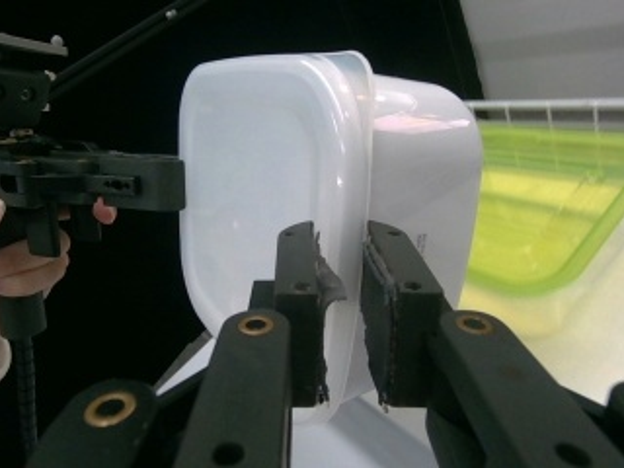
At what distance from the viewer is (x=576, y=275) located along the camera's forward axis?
16.3cm

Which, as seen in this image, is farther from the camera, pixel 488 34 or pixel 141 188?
pixel 488 34

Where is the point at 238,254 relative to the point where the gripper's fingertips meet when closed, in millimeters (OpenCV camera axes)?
(-36, 2, 61)

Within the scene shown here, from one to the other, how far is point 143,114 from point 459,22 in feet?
3.67

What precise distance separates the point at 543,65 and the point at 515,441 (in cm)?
173.5

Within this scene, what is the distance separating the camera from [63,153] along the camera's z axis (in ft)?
0.68

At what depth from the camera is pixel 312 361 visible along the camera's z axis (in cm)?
7.3

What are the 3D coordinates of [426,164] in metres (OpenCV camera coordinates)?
(0.036, -0.022, 0.134)

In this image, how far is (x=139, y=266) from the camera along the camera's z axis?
3.742 ft

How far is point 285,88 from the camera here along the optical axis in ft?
0.41

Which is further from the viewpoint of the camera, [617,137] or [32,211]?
[617,137]

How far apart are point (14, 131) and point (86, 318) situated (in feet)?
3.44

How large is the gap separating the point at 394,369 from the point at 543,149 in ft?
0.71

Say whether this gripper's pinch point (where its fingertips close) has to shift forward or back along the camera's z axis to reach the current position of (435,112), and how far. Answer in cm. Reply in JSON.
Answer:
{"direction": "forward", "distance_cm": 3.0}

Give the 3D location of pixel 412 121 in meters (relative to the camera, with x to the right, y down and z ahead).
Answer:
(0.031, -0.034, 0.131)

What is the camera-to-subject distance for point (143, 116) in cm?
108.6

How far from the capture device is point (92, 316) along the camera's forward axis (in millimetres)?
1119

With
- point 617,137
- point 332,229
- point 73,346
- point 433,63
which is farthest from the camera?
point 433,63

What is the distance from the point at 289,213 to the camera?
0.14 metres

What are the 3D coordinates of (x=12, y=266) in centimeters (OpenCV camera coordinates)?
(-14.7, 1.6, 20.4)

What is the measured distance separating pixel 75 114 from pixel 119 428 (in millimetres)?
1152

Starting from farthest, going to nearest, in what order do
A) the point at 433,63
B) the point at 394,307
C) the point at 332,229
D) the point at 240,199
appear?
the point at 433,63
the point at 240,199
the point at 332,229
the point at 394,307

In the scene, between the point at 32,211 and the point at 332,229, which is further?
the point at 32,211

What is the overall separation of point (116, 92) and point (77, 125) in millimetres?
125

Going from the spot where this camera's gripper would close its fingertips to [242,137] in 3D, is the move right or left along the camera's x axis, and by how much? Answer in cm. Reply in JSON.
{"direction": "left", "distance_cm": 3.3}

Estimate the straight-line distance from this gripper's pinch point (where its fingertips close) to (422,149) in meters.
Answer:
0.05

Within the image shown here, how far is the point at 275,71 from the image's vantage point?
128 millimetres
